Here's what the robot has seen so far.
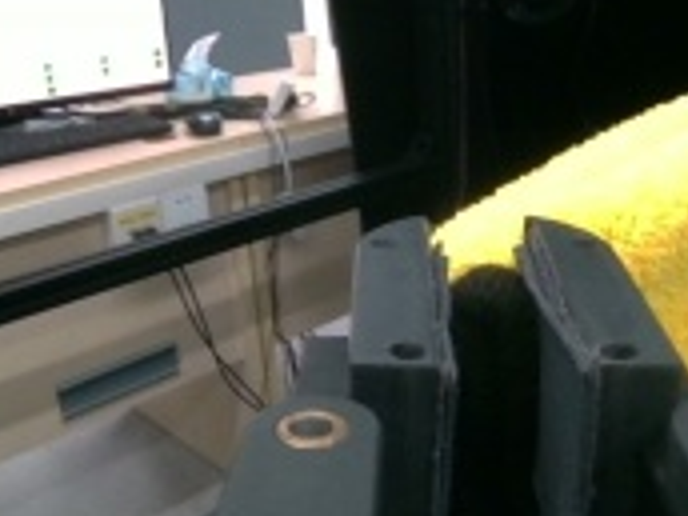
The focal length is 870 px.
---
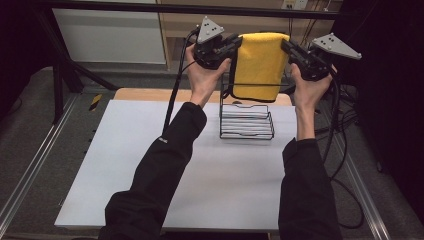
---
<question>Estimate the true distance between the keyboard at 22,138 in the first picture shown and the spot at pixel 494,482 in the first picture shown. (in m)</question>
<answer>From the keyboard at 22,138 in the first picture shown to the spot at pixel 494,482 in the first picture shown it is 1.54 meters.</answer>
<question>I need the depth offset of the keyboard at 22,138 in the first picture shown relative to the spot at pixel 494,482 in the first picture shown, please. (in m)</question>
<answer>Taking the spot at pixel 494,482 in the first picture shown as the reference, the keyboard at 22,138 in the first picture shown is farther away by 1.41 meters.</answer>
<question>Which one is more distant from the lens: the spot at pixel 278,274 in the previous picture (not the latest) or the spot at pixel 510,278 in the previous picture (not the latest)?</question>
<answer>Between the spot at pixel 278,274 in the previous picture (not the latest) and the spot at pixel 510,278 in the previous picture (not the latest), the more distant from the lens is the spot at pixel 278,274 in the previous picture (not the latest).</answer>
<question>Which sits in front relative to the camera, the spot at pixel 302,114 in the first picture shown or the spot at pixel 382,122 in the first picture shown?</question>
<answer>Comparing the spot at pixel 302,114 in the first picture shown and the spot at pixel 382,122 in the first picture shown, the smaller distance from the camera belongs to the spot at pixel 382,122 in the first picture shown.</answer>
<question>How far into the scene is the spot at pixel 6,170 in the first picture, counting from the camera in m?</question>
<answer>From the lens, the spot at pixel 6,170 in the first picture is about 1.36 meters away.</answer>
